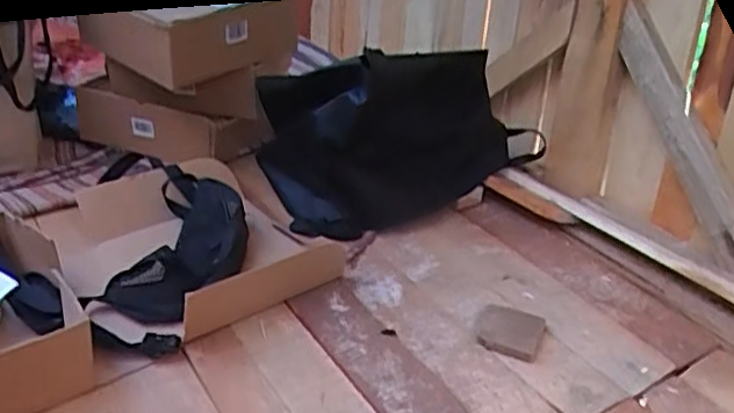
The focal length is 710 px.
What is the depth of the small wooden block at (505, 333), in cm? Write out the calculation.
Edges: (475, 320), (542, 341)
Physical size ≈ 8.6 cm
Apparent size = √((542 − 475)² + (341 − 320)²) = 70 px
Distance = focal length × physical size / apparent size = 710 × 8.6 / 70 = 87.2 cm
